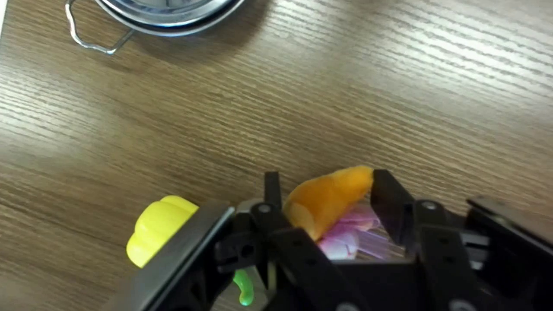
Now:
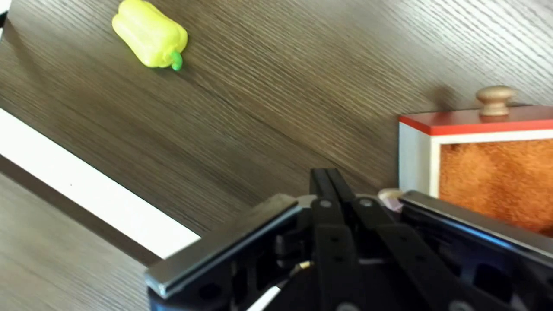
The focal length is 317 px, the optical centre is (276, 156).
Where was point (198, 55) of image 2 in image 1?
hidden
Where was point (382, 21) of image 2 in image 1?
[527, 148]
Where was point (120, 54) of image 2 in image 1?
[131, 268]
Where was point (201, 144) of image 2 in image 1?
out of view
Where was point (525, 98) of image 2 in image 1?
out of view
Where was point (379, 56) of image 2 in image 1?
[534, 197]
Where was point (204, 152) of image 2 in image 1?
out of view
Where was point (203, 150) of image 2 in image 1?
out of view
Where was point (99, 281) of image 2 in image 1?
out of view
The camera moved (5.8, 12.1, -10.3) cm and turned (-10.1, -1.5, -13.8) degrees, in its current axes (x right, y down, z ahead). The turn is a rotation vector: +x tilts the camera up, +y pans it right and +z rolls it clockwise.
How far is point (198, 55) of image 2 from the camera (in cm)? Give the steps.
In image 1: hidden, so can't triangulate
Depth ~ 32.1 cm
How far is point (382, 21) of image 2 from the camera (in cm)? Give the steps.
In image 1: (527, 148)
Lens distortion: small
Without the rotation = (527, 148) rotated by (10.1, 1.5, 13.8) degrees = (543, 154)
Shift in x = 543 - 382 = 161 px
Pixels from centre = 543 - 276 = 267 px
Depth = (focal length * move right - pixels from centre * move ahead) / shift = (317 * 5.8 - 267 * (-10.3)) / 161 = (1838.6 - (-2750.1)) / 161 = 4588.7 / 161 = 28.5 cm
